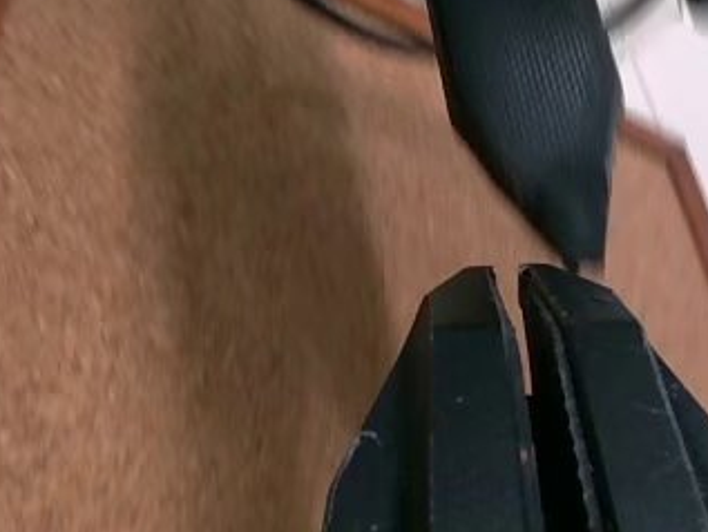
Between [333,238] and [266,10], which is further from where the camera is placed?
[266,10]

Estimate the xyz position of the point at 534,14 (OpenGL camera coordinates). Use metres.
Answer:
(0.027, 0.038, -0.130)

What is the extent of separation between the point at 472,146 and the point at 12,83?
10.9 cm

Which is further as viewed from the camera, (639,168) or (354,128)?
(639,168)

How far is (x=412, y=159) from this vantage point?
0.252 meters

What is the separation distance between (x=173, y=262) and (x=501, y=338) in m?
0.119

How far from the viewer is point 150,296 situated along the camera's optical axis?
179 mm

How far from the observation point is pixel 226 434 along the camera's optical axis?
0.172m

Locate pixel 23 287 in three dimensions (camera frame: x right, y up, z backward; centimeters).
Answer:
(-5.9, -0.4, -16.4)

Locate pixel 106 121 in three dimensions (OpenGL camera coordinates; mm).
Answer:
(-54, 32, -195)

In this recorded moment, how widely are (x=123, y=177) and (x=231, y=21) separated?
7.0cm

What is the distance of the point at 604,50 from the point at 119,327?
0.102m

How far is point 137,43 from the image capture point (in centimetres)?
21.4

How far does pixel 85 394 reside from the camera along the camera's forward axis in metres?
0.160

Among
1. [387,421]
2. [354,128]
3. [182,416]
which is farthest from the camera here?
[354,128]

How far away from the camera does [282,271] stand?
201mm

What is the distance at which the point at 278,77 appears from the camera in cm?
23.8

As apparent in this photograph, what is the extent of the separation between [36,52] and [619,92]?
12.9 cm

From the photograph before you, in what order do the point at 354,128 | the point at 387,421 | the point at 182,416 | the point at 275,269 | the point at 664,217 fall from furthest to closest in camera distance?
1. the point at 664,217
2. the point at 354,128
3. the point at 275,269
4. the point at 182,416
5. the point at 387,421

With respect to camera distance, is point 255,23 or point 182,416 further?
point 255,23

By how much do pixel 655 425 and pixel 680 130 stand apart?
0.355m

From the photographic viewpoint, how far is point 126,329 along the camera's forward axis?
0.172 meters

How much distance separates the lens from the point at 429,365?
75 mm
